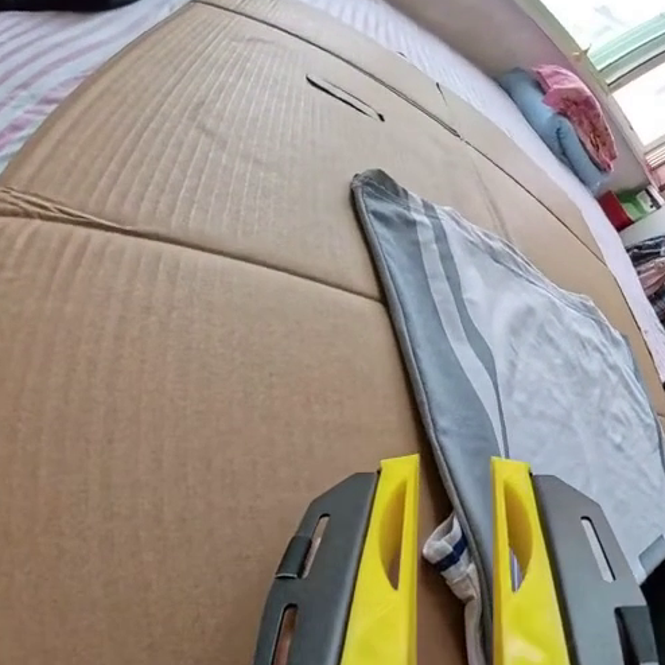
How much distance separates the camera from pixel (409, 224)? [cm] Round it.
33 cm
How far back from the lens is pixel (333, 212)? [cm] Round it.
28 cm
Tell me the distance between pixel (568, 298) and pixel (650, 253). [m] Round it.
2.13 m
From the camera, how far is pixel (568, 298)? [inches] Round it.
20 in
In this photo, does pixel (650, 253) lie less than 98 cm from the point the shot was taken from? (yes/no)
no
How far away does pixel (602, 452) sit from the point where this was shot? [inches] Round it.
14 in
